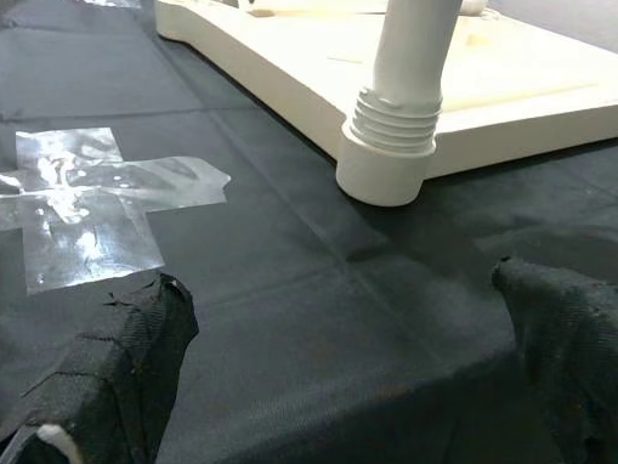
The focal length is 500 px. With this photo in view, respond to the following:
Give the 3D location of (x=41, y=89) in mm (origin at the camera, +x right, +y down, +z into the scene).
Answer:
(-182, -97, 334)

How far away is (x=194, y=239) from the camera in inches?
8.88

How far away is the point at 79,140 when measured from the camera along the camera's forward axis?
28.5cm

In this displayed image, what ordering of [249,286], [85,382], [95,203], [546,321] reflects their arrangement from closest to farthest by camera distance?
[85,382] < [546,321] < [249,286] < [95,203]

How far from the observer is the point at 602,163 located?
371 millimetres

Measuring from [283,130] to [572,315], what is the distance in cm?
27.8

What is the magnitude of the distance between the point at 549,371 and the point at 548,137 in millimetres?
312

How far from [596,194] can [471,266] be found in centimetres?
14.7

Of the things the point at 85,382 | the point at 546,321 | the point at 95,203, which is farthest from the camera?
the point at 95,203

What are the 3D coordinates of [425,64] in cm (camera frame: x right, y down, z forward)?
(5.5, -8.0, 23.4)

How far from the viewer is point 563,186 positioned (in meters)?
0.329

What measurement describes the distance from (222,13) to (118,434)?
0.445 m

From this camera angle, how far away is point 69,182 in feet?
0.816

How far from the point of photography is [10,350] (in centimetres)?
16.8

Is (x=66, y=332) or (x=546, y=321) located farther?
(x=66, y=332)

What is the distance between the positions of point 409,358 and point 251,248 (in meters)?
0.087

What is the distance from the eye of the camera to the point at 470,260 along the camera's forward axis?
0.242m

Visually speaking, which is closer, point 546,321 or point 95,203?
point 546,321

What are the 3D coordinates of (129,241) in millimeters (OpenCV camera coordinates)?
(-81, 4, 219)

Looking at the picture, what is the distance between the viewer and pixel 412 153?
26.1 cm

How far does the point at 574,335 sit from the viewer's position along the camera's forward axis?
7.8 centimetres

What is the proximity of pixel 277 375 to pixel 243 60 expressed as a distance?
289 mm
